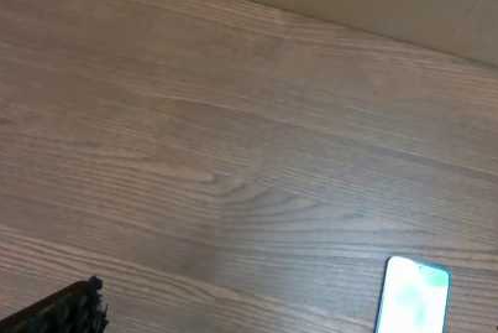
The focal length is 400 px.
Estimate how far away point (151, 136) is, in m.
0.50
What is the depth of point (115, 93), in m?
0.51
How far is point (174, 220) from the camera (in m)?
0.47
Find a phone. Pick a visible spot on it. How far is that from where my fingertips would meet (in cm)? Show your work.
Where the fingertips would meet: at (291, 305), depth ≈ 9.5 cm
Phone: at (413, 305), depth ≈ 45.7 cm
Ahead = object depth − fingertip depth = 45.7 − 9.5 = 36.2 cm
Right of the fingertips ≈ 13.6 cm
Down from the fingertips ≈ 12.8 cm
Straight-line distance = √(ahead² + right² + down²) = √(36.2² + 13.6² + 12.8²) = 40.7 cm
